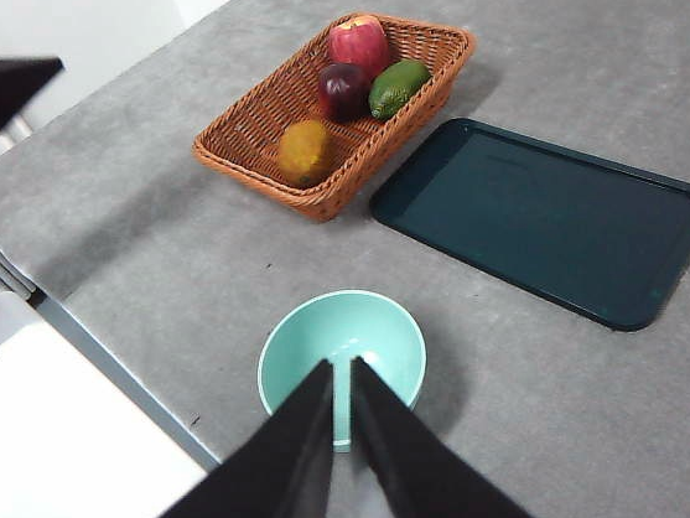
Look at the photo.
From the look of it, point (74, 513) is 420 mm from the camera.
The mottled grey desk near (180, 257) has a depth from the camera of 570 mm.
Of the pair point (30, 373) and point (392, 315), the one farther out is point (30, 373).
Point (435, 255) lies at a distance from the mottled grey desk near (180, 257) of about 259 mm.
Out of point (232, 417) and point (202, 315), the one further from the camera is point (202, 315).
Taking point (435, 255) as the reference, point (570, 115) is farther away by 77 mm.
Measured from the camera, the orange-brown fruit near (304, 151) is 547 mm away.
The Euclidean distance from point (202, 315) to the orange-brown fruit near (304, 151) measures 185 mm.
